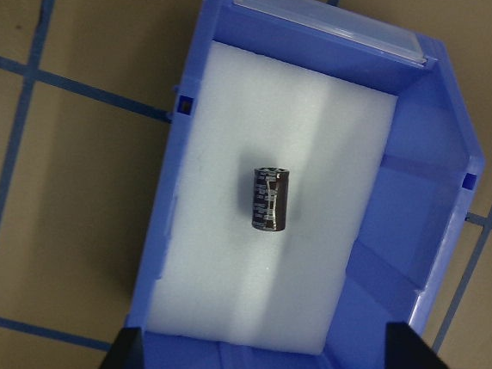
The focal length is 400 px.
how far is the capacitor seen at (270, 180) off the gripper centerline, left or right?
0.8 inches to the right.
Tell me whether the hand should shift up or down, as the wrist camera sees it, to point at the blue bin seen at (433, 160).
Up.
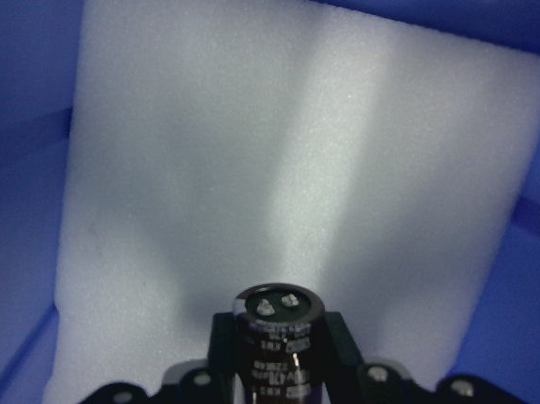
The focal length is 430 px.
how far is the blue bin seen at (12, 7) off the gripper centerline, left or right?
3.0 inches to the left.
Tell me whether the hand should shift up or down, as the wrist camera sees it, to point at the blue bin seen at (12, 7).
Up.
